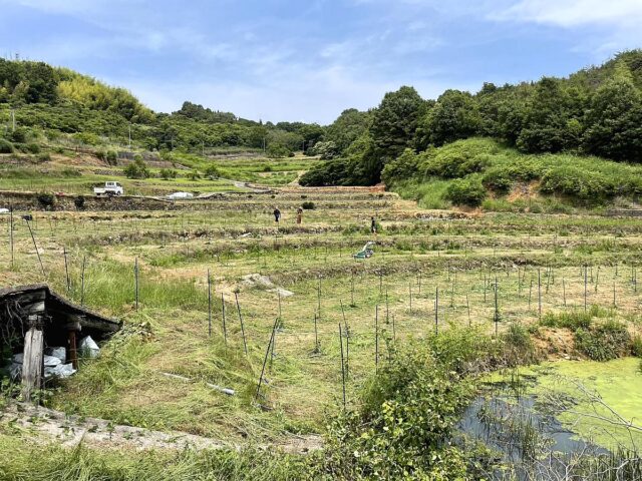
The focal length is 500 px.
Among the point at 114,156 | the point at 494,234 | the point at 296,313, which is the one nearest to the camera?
the point at 296,313

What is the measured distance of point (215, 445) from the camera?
5.40m

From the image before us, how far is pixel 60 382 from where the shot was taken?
6699 millimetres

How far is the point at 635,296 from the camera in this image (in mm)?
13406

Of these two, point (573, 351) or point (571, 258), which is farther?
point (571, 258)

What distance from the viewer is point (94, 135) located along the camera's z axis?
211 feet

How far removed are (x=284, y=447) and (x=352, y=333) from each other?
4.76 meters

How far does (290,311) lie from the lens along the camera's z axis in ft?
40.3

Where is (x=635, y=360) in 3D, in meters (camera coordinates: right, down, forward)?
(6.03, 2.30, 9.56)

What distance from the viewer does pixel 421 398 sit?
5.75m

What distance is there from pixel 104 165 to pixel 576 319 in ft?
168

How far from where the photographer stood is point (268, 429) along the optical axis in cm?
601

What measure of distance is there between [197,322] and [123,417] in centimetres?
374

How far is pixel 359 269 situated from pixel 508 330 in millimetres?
7109

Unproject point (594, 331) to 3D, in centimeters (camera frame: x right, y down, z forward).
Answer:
(560, 186, 1022)

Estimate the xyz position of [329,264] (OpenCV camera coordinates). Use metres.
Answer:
(0.30, 0.82, 17.31)

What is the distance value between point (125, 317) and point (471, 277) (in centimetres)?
1150

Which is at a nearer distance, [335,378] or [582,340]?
[335,378]

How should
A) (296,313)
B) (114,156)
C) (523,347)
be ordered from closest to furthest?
1. (523,347)
2. (296,313)
3. (114,156)

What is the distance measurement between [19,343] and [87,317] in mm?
927

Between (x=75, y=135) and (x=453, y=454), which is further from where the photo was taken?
(x=75, y=135)

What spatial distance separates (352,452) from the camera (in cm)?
527

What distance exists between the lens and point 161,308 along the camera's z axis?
32.3 ft
